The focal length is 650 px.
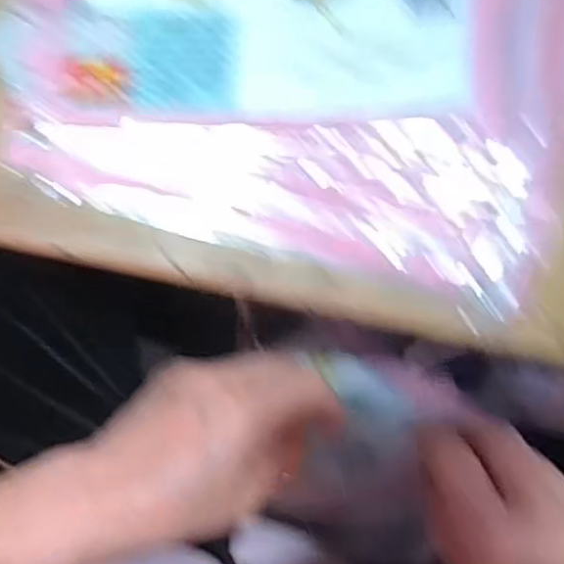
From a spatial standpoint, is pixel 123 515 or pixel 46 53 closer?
pixel 123 515

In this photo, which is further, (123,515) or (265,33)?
(265,33)

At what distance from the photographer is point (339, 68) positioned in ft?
1.092

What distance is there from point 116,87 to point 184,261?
0.096 meters

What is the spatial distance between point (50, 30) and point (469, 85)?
0.209 metres

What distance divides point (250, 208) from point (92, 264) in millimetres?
84

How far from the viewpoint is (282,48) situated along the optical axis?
33.3cm

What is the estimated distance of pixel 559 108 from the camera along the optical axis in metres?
0.332

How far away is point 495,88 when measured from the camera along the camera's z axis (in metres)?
0.329

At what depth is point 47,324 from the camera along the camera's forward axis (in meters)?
0.439

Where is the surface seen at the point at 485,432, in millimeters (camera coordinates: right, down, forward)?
(93, 71, 331)

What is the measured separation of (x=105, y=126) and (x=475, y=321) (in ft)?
0.668

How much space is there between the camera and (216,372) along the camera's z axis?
0.310 meters

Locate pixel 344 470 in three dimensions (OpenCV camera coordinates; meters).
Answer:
(0.033, 0.107, 0.381)

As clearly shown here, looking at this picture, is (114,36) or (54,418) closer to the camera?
(114,36)

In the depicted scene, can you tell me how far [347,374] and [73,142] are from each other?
0.844ft

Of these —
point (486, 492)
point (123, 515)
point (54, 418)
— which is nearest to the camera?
point (123, 515)

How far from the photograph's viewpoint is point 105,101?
322mm

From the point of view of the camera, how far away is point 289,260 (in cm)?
32.5

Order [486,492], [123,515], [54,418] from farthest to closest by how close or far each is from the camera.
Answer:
[54,418]
[486,492]
[123,515]

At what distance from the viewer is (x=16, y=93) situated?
31.6 centimetres

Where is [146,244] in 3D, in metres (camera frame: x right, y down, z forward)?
(-0.069, -0.019, 0.321)

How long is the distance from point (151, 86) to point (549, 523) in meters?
0.271
